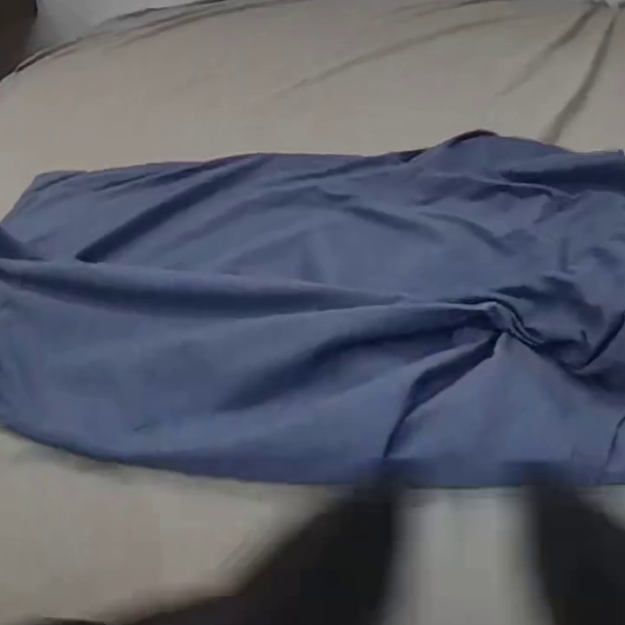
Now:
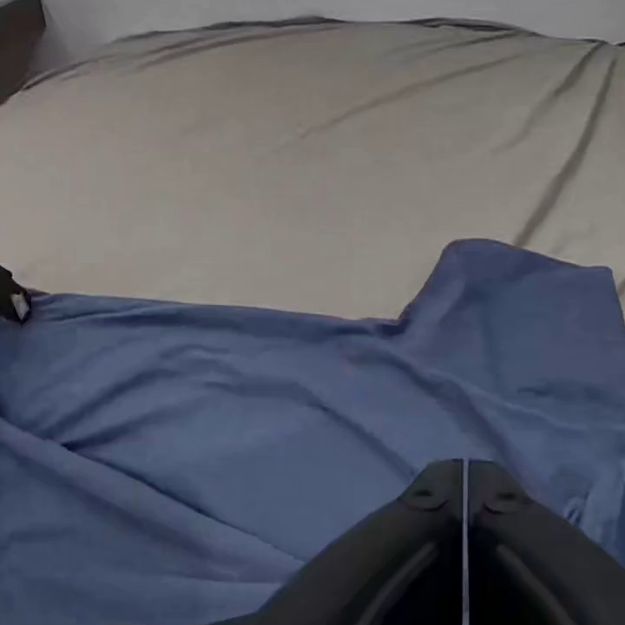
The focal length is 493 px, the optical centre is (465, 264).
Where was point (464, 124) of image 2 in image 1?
[463, 71]
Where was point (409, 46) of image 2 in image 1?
[404, 7]
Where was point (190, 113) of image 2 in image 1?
[181, 75]
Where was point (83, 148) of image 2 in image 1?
[72, 115]
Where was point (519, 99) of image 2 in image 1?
[519, 49]
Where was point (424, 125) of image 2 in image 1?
[421, 73]
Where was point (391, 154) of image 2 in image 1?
[386, 99]
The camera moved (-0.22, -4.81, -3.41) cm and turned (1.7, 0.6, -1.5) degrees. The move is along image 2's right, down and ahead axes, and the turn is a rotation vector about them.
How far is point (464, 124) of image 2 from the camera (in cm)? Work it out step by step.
Match in image 1: (463, 71)
Lens distortion: too large to triangulate
Estimated depth ≈ 71.1 cm
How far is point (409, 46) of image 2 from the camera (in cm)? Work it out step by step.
Match in image 1: (404, 7)
Lens distortion: too large to triangulate
Estimated depth ≈ 102.8 cm
